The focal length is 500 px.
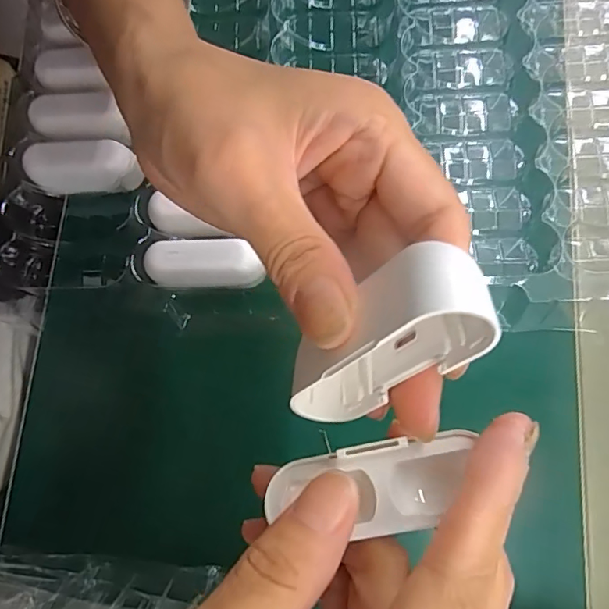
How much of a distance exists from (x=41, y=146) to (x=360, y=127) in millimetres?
219

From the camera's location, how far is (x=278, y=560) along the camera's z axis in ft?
0.391

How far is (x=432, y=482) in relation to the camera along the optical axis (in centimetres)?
14.1

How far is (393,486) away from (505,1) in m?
0.314

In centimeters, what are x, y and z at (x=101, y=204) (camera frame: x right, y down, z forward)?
(-12.4, -6.1, 30.4)

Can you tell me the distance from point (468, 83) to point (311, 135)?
20.7 centimetres

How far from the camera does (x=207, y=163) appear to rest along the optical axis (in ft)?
0.435

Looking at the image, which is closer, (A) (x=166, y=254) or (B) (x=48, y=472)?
(A) (x=166, y=254)

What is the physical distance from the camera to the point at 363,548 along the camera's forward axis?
144mm

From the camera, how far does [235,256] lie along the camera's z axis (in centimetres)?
26.0

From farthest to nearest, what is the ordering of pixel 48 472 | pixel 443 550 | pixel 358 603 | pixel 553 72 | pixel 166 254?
pixel 48 472, pixel 553 72, pixel 166 254, pixel 358 603, pixel 443 550

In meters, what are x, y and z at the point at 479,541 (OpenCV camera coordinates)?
(0.039, 0.053, 0.112)

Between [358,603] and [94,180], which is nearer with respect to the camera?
[358,603]

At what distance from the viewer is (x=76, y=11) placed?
8.63 inches

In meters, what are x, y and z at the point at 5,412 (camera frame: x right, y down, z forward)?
(-0.188, 0.068, 0.312)

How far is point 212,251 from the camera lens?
262 mm

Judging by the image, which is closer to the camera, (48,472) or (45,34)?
(45,34)

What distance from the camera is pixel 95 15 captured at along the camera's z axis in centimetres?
19.3

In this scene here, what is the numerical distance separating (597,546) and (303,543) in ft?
0.707

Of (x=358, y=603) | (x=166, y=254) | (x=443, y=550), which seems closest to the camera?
(x=443, y=550)

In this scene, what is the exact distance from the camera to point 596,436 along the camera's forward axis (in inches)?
10.43

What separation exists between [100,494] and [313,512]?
301 millimetres

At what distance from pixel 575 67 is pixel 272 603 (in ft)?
1.090
